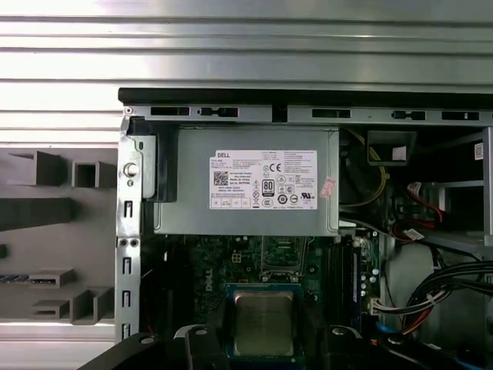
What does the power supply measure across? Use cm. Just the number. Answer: 10.6
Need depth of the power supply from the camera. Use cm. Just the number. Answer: 22.0
